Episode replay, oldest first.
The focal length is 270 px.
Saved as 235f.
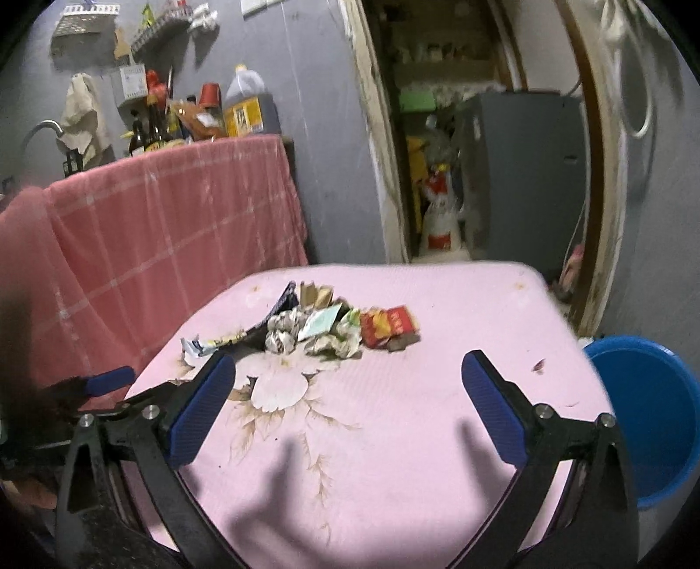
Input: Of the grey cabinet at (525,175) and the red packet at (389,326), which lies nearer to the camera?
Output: the red packet
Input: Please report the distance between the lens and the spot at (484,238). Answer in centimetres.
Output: 107.8cm
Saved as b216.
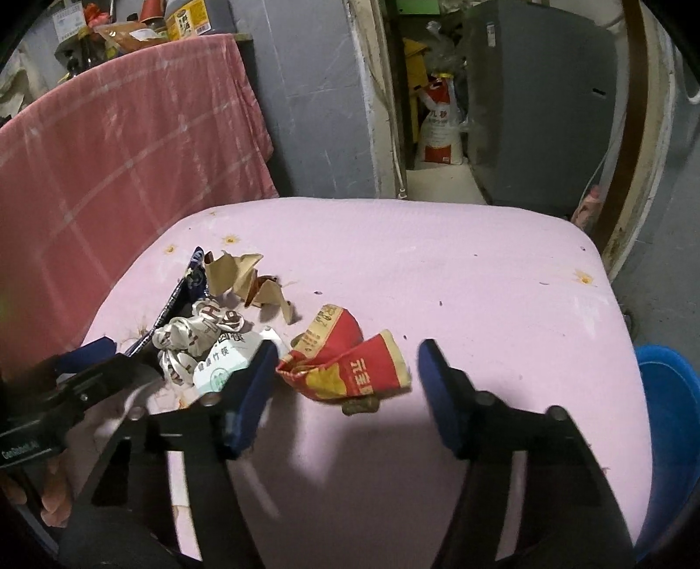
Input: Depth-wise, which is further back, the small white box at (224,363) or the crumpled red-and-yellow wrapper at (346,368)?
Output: the small white box
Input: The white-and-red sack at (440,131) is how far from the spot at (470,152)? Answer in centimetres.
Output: 19.3cm
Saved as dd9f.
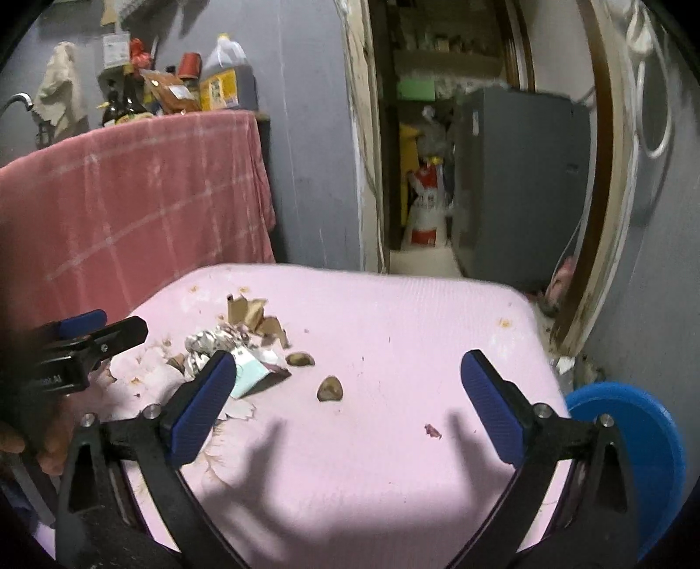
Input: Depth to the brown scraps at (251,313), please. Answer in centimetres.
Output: 23.1cm
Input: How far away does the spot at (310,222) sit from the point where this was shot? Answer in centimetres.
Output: 68.0cm
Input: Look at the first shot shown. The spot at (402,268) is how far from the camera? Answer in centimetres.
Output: 37.0cm
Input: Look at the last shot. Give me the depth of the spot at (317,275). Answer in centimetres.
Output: 32.1cm
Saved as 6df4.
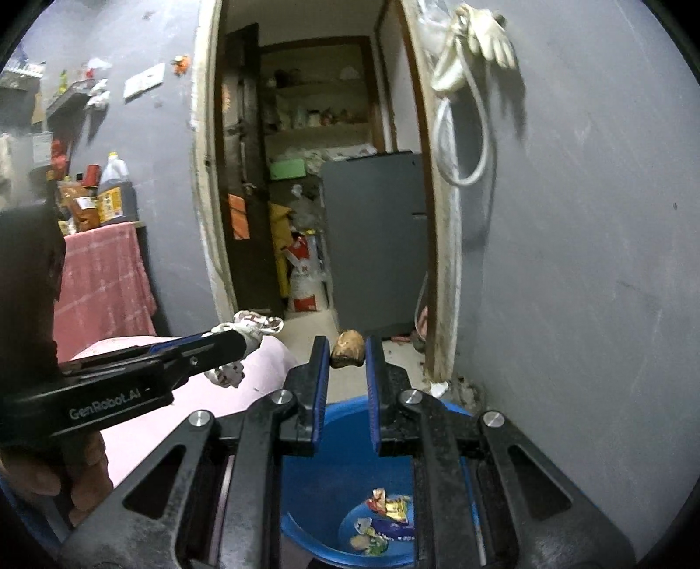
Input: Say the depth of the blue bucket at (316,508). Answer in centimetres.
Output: 31.9cm
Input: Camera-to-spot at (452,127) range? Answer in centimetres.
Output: 65.0cm
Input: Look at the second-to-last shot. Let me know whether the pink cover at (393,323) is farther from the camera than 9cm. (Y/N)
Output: Y
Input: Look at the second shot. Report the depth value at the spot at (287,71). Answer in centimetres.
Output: 41.7cm
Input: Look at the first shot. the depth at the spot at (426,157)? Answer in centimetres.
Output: 147.3cm
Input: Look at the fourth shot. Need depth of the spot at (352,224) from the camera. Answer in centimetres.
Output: 109.6cm
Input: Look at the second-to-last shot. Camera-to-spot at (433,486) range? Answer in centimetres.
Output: 10.3cm
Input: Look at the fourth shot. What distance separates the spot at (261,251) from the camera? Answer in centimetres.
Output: 154.0cm
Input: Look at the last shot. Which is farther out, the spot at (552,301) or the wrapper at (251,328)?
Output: the spot at (552,301)
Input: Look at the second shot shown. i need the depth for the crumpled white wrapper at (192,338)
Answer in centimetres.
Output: 13.0cm
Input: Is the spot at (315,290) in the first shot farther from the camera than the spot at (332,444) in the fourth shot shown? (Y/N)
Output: N
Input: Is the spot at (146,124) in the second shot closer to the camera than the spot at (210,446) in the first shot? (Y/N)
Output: N
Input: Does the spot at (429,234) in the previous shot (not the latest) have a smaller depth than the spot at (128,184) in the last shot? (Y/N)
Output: N
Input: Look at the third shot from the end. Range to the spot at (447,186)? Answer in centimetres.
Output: 115.3cm
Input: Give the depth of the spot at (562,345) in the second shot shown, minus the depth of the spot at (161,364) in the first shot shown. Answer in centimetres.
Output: -14.4cm
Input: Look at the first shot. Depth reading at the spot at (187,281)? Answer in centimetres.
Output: 35.7cm
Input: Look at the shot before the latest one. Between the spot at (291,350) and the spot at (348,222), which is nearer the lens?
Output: the spot at (291,350)
